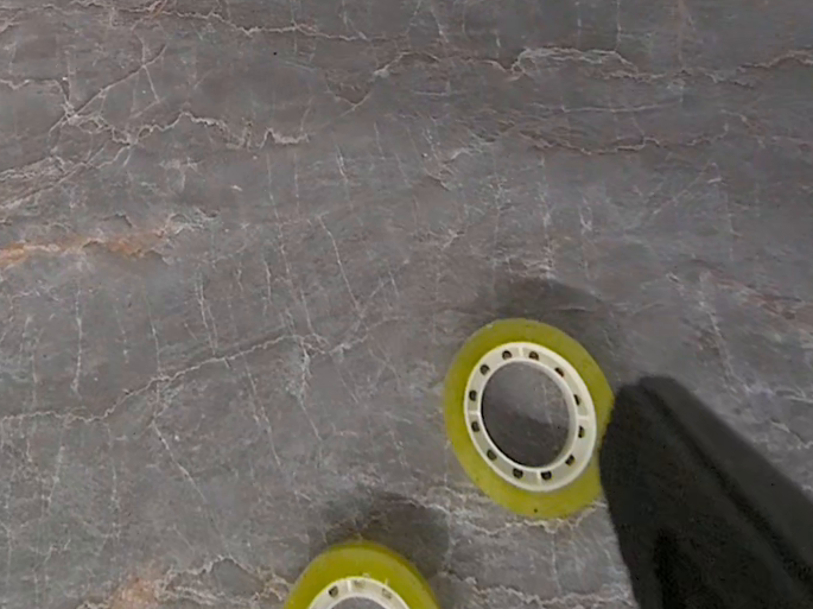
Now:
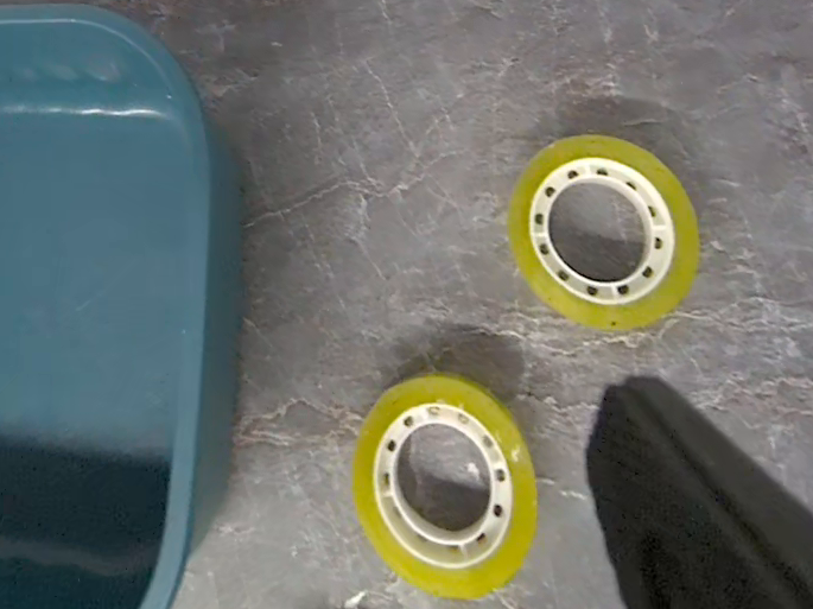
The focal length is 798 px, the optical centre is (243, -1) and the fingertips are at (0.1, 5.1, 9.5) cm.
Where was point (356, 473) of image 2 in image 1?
out of view
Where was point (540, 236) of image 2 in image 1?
[473, 413]
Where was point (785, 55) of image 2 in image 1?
[703, 259]
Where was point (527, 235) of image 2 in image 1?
[461, 411]
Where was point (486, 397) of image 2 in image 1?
[410, 572]
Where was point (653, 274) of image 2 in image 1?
[575, 463]
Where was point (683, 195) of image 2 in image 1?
[605, 386]
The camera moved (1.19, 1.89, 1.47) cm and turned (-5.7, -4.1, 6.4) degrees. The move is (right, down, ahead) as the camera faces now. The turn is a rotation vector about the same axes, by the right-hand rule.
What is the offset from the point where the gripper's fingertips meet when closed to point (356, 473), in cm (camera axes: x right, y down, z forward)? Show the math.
Match in image 1: out of view, so can't triangulate
Depth by eye: about 21.9 cm
Right of the camera: about 3.1 cm
Down from the camera: about 12.2 cm
From the fingertips = (right, down, depth) - fingertips = (3.1, 12.2, 21.9) - (0.1, 5.1, 9.5) = (3.0, 7.1, 12.4) cm
Between the fingers? no
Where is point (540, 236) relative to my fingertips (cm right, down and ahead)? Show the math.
Match in image 1: (473, 413)
Lens distortion: small, but non-square pixels can throw off triangulation
Depth by eye: about 22.5 cm
Right of the camera: about 8.4 cm
Down from the camera: about 6.3 cm
From the fingertips = (right, down, depth) - fingertips = (8.4, 6.3, 22.5) - (0.1, 5.1, 9.5) = (8.3, 1.2, 13.0) cm
Between the fingers? no
